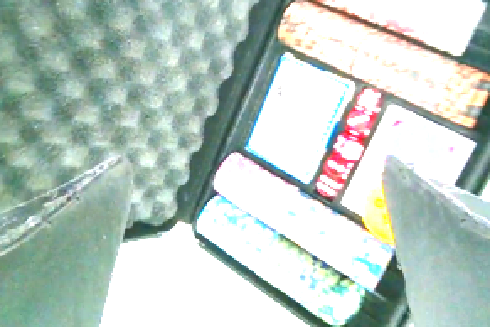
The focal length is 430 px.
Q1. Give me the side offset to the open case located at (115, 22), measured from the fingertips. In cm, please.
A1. 9.2 centimeters left, more or less.

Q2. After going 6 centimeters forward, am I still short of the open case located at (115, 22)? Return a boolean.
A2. True

